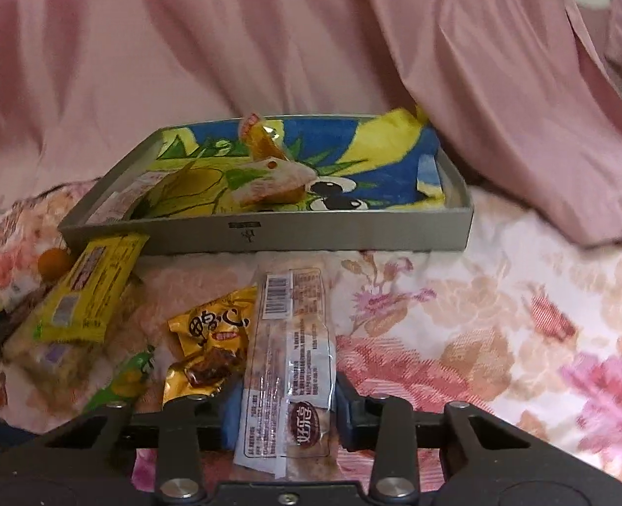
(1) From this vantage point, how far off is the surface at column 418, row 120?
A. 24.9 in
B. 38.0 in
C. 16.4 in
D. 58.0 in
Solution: C.
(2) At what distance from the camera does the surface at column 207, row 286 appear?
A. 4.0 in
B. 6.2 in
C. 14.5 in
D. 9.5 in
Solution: D.
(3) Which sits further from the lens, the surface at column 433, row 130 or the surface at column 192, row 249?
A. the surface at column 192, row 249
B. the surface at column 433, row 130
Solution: B.
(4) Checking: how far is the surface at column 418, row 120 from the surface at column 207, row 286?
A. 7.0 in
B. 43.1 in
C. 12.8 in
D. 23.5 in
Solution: C.
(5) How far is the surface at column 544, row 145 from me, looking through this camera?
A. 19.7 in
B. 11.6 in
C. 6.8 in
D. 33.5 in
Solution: B.
